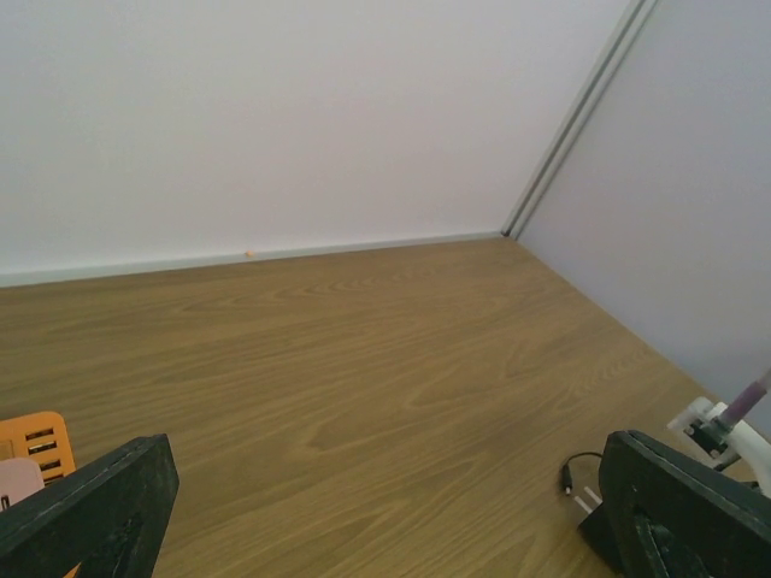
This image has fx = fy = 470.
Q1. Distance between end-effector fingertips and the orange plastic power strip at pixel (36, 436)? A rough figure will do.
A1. about 26cm

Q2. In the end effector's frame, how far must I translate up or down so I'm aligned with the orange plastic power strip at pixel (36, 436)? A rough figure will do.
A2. 11cm down

